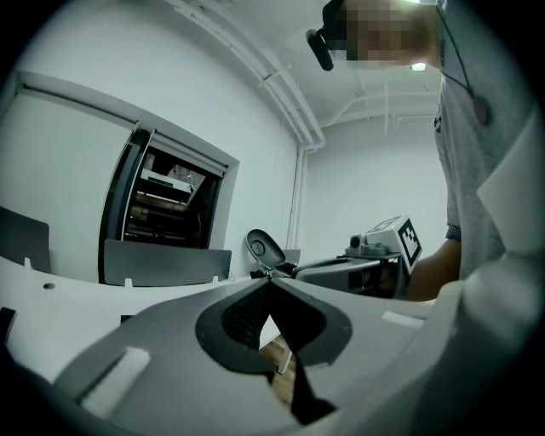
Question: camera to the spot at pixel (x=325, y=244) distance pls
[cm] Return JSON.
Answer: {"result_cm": 187.6}

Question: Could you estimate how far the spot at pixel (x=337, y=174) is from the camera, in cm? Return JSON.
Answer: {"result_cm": 198.3}

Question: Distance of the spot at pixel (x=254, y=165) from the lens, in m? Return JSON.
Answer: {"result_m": 1.284}

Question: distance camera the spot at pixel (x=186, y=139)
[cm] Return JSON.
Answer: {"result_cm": 80.1}

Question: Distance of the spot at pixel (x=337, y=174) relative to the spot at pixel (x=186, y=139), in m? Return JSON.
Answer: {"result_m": 2.150}

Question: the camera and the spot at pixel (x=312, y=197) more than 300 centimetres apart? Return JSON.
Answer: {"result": false}

